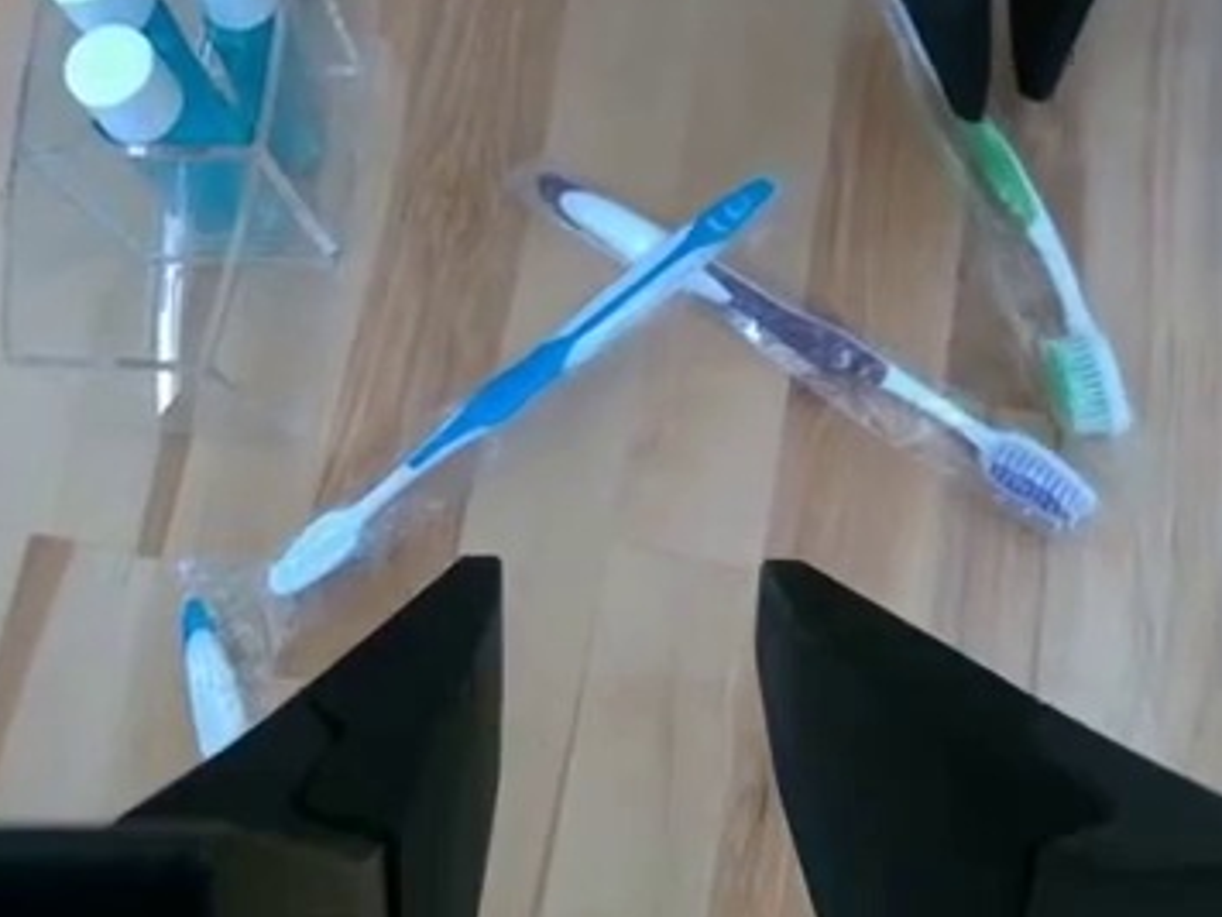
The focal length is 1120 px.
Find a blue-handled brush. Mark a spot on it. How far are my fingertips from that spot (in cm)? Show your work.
Where the fingertips would meet: pixel (632, 603), depth ≈ 10.9 cm
Blue-handled brush: pixel (331, 540), depth ≈ 31.8 cm
Forward = object depth - fingertip depth = 31.8 - 10.9 = 20.9 cm
Right of the fingertips ≈ -6.6 cm
Down from the fingertips ≈ 1.8 cm
Total distance = √(forward² + right² + down²) = √(20.9² + (-6.6)² + 1.8²) = 22.0 cm
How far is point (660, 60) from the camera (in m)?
0.360
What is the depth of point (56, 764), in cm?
32.8
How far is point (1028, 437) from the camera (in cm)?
30.9
